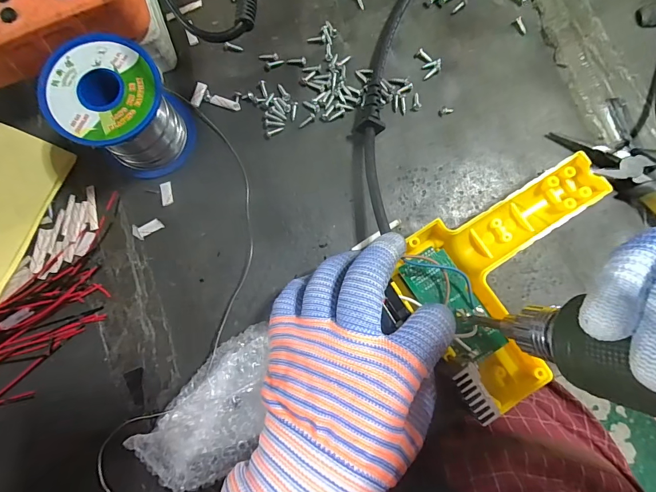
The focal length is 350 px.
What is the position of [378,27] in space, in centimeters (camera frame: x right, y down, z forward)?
(4.0, -17.2, 27.5)

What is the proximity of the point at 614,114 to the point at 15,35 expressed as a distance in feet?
1.32

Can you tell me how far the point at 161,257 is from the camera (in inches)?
9.70

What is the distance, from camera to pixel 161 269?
246mm

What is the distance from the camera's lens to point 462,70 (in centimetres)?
27.2

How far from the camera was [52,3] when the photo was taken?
0.666ft

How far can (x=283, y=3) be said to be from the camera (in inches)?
11.03

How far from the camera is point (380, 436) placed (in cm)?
16.0

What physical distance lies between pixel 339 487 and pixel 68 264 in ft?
0.76

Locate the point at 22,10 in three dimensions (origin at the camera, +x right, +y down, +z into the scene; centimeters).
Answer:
(-17.6, -13.6, 20.3)

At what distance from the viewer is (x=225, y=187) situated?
0.26m

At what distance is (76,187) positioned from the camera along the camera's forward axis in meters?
0.26

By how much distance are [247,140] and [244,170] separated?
0.076ft

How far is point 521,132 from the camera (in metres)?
0.27

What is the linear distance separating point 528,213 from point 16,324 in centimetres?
35.4

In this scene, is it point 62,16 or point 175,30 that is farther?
point 175,30

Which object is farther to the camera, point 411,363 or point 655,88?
point 655,88

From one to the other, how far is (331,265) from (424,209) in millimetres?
93

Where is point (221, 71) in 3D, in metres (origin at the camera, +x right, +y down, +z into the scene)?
(-0.082, -0.134, 0.269)

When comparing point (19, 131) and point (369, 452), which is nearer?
point (369, 452)

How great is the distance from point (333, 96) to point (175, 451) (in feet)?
0.82

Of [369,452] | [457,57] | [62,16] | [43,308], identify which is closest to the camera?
[369,452]

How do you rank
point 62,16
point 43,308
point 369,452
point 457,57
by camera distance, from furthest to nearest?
1. point 457,57
2. point 43,308
3. point 62,16
4. point 369,452
